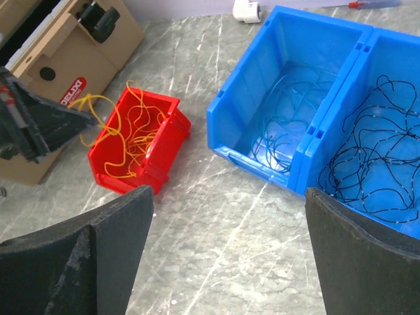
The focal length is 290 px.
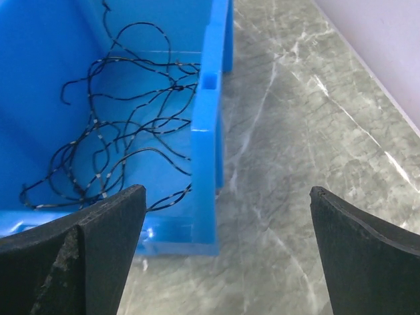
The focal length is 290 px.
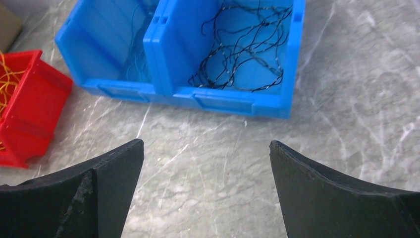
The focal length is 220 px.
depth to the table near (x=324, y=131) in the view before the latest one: 26.2 centimeters
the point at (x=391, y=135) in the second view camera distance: 25.4 centimeters
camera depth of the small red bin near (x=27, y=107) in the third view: 32.2 centimeters
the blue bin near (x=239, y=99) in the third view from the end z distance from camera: 44.1 centimeters
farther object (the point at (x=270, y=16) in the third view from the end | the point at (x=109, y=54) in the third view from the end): the point at (x=109, y=54) in the third view from the end
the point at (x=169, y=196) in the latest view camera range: 27.5 centimeters
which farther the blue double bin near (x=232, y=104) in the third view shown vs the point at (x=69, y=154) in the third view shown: the point at (x=69, y=154) in the third view shown
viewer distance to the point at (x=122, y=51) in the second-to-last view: 31.6 centimeters
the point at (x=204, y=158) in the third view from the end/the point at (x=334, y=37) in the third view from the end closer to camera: the point at (x=334, y=37) in the third view from the end
